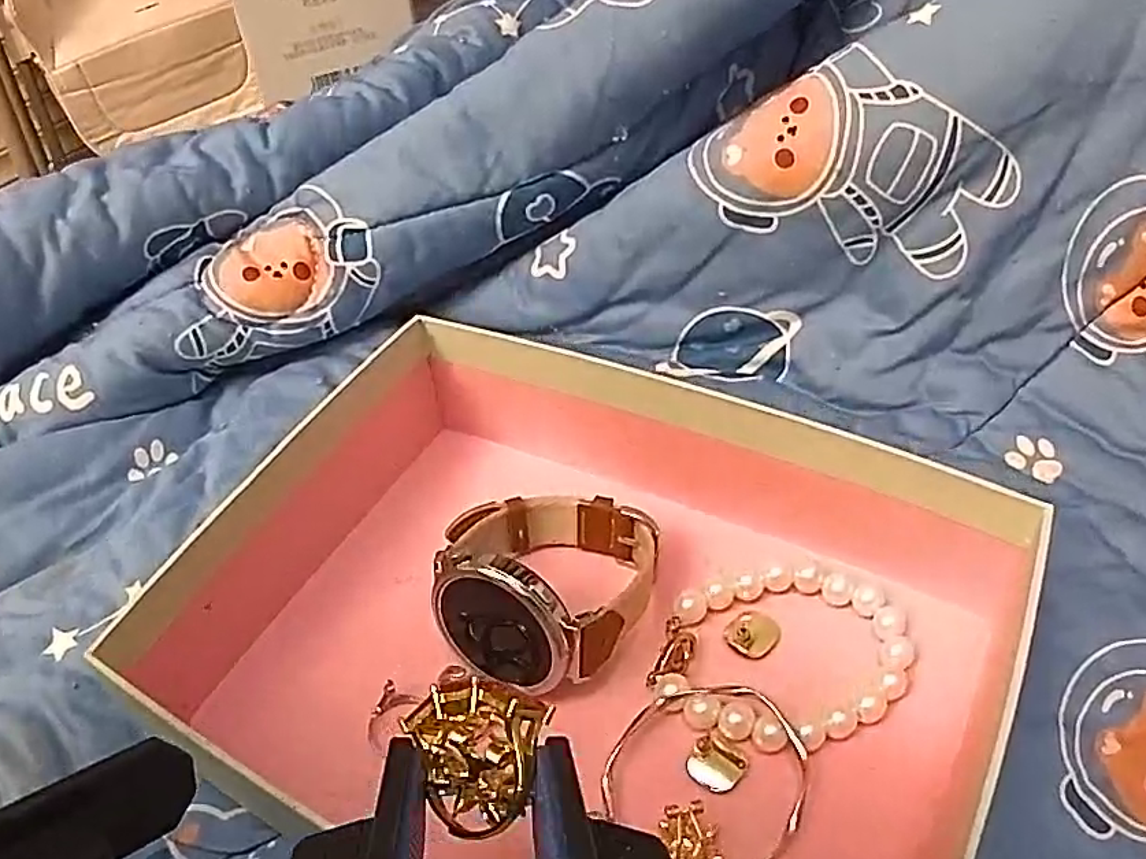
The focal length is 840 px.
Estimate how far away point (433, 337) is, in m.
0.268
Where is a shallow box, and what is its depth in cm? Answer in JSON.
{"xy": [258, 652], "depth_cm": 24.8}
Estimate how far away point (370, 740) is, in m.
0.223
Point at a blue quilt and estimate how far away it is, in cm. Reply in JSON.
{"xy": [935, 114], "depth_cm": 21.5}
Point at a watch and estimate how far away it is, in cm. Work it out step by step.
Pixel: (501, 615)
Opposite edges: (433, 595), (649, 595)
Size in the image = 649 - 433 = 216 px
True size ≈ 5.6 cm
Depth = focal length * true size / size in the image = 840 * 5.6 / 216 = 21.8 cm
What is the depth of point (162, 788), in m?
0.127
